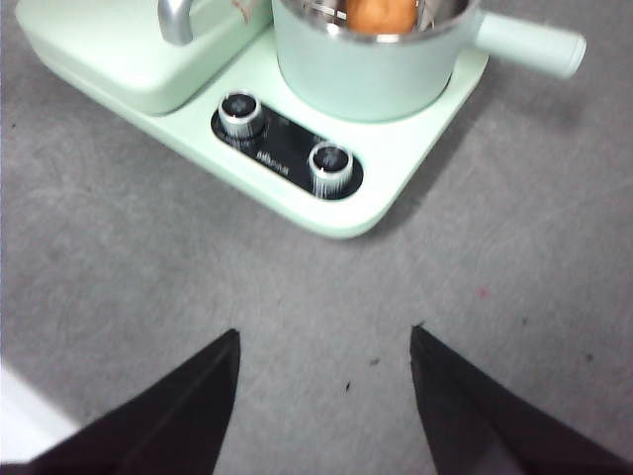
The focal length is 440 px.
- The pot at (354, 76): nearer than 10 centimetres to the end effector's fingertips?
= no
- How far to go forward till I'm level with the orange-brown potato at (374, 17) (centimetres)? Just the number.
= 25.6
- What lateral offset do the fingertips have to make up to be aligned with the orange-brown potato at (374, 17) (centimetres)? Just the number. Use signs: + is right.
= 3.6
